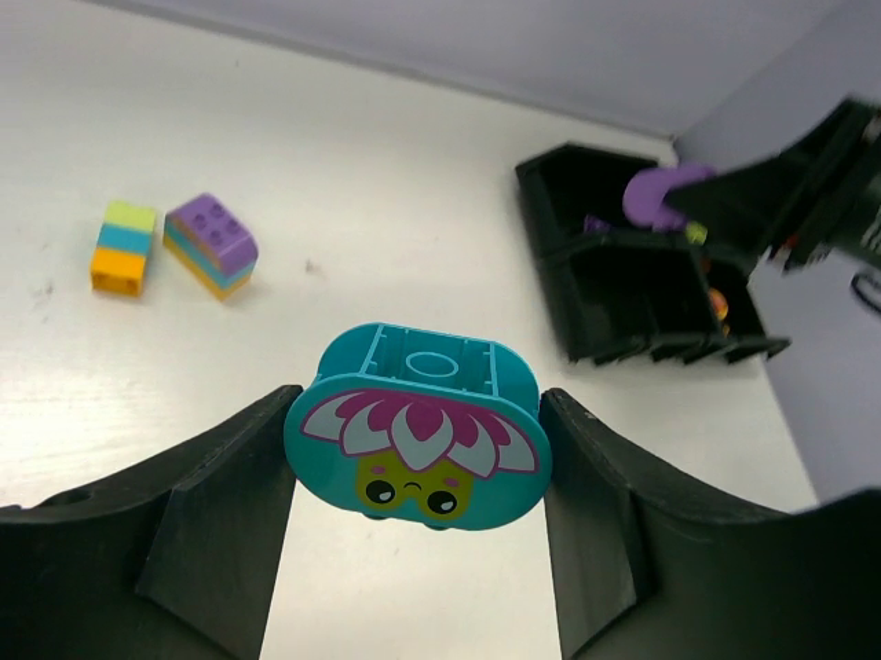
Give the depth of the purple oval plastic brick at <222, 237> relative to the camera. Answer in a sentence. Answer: From where the picture was taken, the purple oval plastic brick at <222, 237> is about 37.9 cm away.
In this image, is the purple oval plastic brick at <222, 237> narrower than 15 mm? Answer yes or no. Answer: No
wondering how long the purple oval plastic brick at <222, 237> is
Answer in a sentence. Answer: The longest visible dimension of the purple oval plastic brick at <222, 237> is 5.9 cm.
